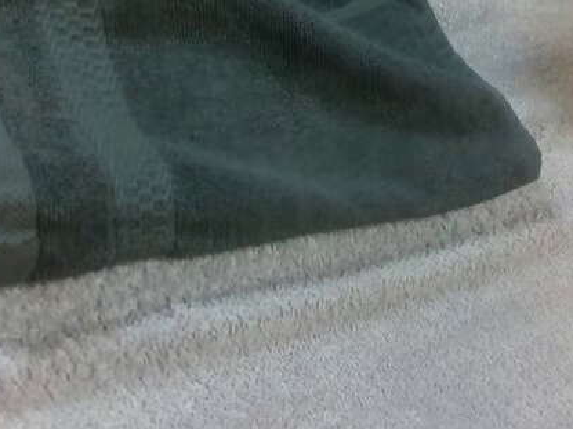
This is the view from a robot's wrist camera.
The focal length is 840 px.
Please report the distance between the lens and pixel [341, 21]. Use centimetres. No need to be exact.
39
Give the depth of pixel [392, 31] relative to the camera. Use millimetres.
408
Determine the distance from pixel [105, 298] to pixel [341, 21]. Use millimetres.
168
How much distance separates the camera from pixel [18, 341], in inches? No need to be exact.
12
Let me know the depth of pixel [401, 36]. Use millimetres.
410
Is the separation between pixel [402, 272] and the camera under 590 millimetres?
yes
